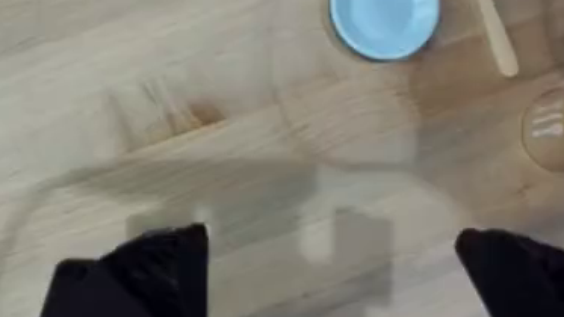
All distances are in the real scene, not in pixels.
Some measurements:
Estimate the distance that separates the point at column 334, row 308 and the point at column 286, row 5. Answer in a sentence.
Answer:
As the crow flies, the point at column 334, row 308 to the point at column 286, row 5 is 0.223 metres.
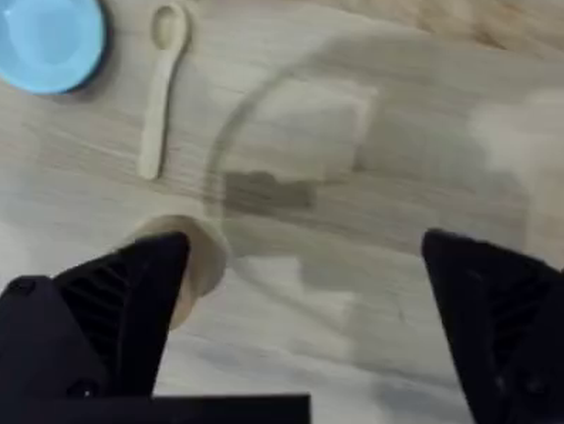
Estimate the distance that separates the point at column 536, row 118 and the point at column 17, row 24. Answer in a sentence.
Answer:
As the crow flies, the point at column 536, row 118 to the point at column 17, row 24 is 0.324 metres.
